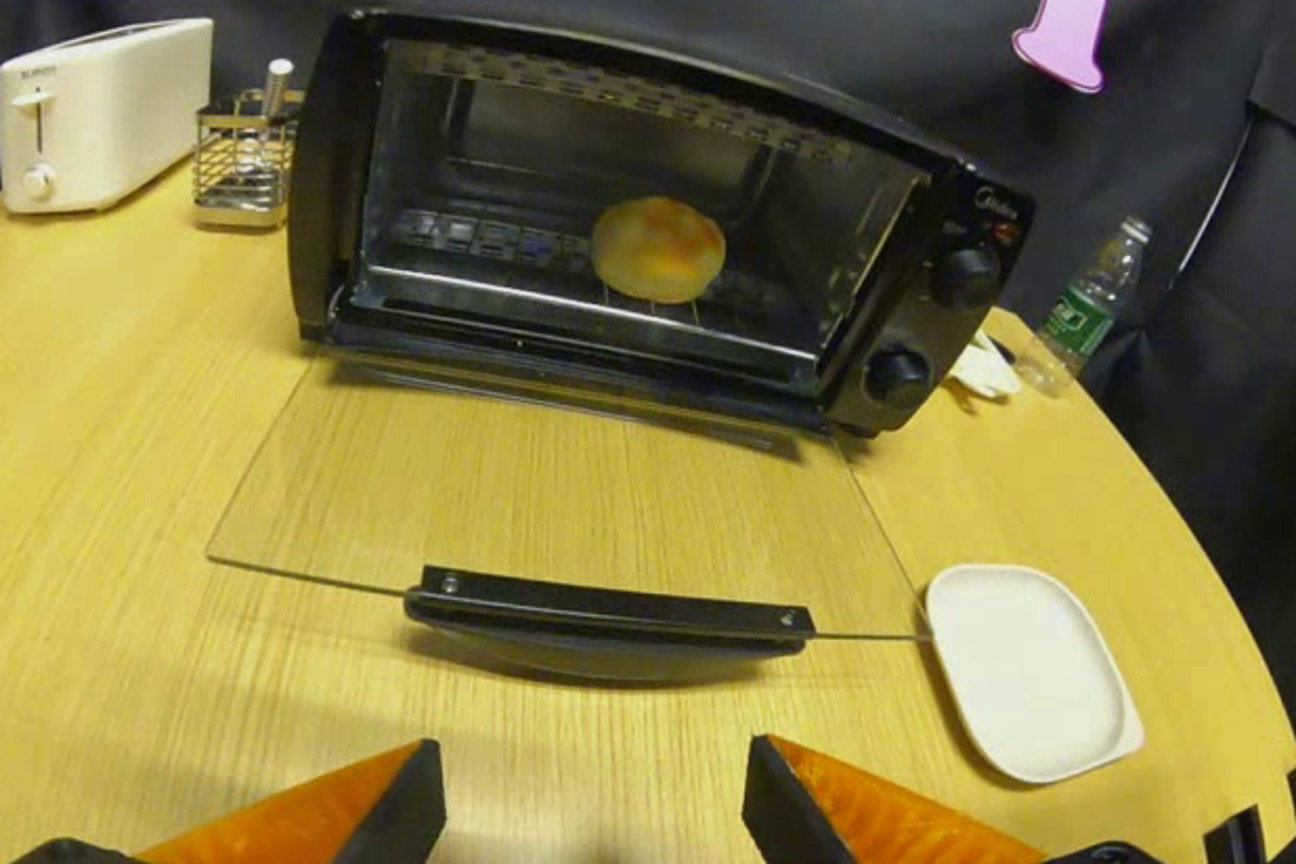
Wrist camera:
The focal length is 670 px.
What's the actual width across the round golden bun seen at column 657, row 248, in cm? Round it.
6 cm
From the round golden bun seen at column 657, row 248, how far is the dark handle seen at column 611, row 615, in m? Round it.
0.19 m
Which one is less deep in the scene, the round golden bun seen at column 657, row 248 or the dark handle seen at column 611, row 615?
The dark handle
